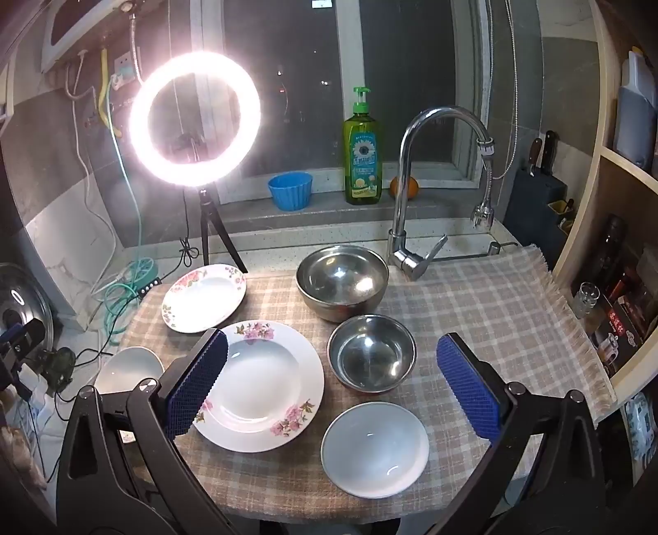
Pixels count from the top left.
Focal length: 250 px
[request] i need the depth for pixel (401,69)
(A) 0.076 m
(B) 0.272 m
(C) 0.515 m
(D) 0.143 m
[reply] (C)
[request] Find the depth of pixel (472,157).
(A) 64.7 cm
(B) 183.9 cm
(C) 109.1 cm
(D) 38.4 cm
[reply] (A)
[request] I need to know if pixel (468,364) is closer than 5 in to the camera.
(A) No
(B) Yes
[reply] (B)
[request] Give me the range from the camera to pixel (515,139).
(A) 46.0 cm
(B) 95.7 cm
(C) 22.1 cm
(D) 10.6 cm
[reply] (A)
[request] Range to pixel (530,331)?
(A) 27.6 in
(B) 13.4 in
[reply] (B)
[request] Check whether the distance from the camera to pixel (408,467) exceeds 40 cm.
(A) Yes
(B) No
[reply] (B)
